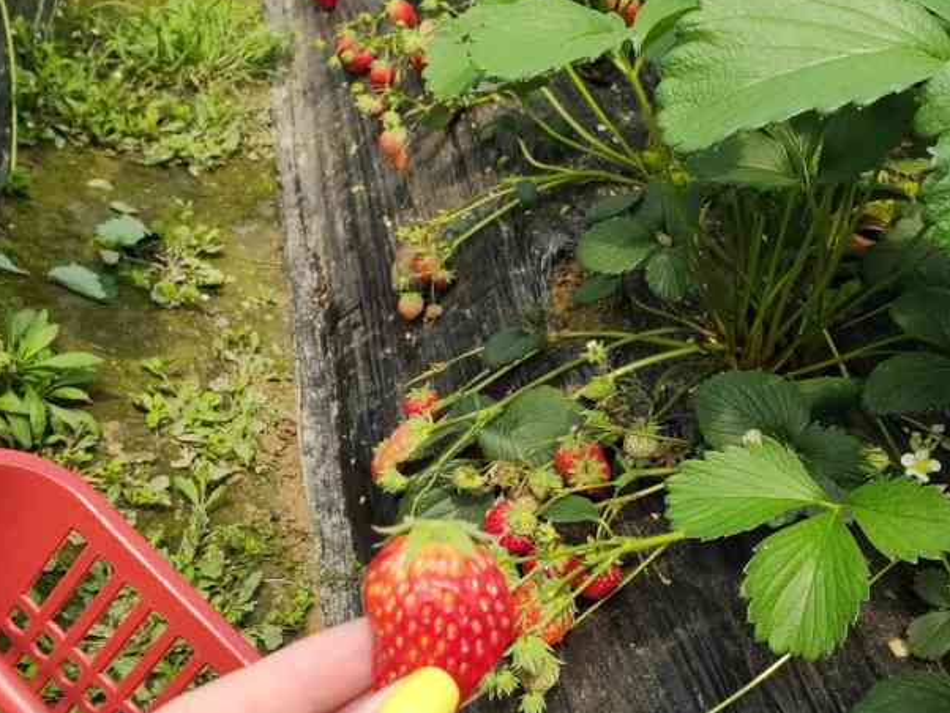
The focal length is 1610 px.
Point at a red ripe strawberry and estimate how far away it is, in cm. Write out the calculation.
Pixel: (436, 606)
Opposite edges: (418, 524), (461, 698)
Apparent size = sqrt((461 - 418)^2 + (698 - 524)^2) = 179 px
Physical size: about 4.6 cm
Distance = focal length * physical size / apparent size = 1610 * 4.6 / 179 = 41.4 cm
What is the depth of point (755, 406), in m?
0.605
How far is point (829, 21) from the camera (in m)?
0.429
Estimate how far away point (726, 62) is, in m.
0.428
